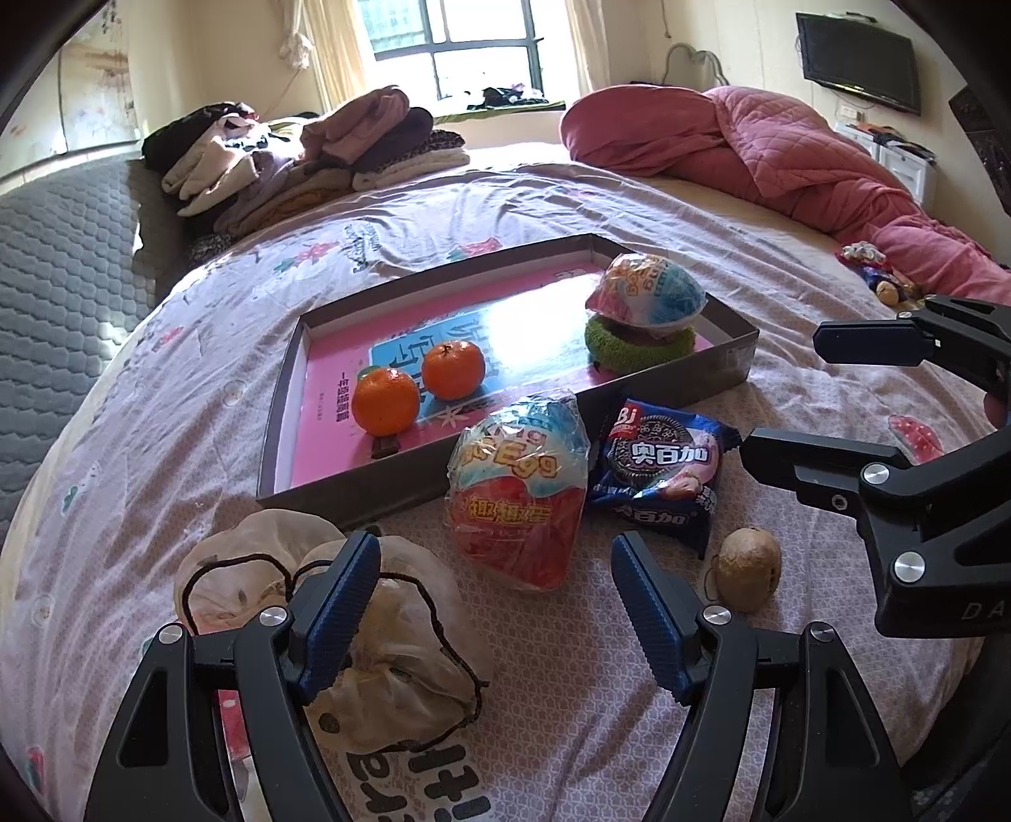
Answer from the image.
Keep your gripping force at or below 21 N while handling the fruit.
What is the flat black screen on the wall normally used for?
Watching TV or video

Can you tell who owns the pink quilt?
No, I can't tell who owns it from the photo.

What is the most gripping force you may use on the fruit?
21 N

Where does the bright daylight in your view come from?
It comes in through the window at the back of the room.

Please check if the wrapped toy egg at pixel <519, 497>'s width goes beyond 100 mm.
nope

